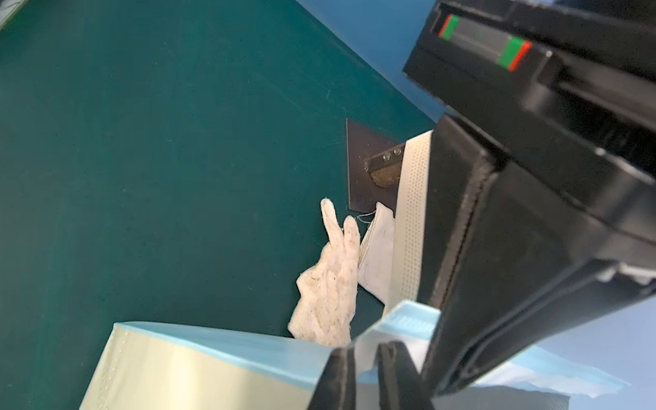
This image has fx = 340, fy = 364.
The scene depth at the spot at (37,130) is 30 centimetres.
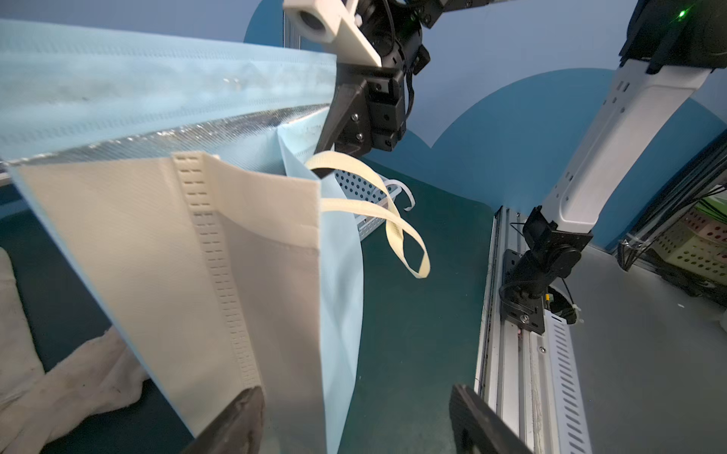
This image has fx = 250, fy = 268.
The scene depth at the spot at (340,30) is 19 centimetres.
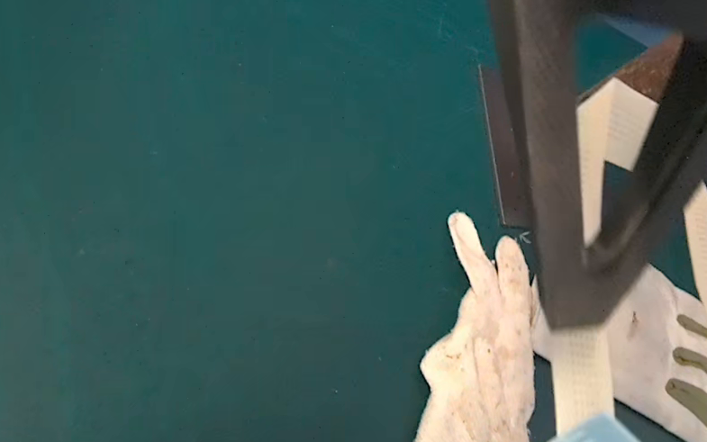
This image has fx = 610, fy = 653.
The scene depth at the spot at (378,296) is 42 centimetres.
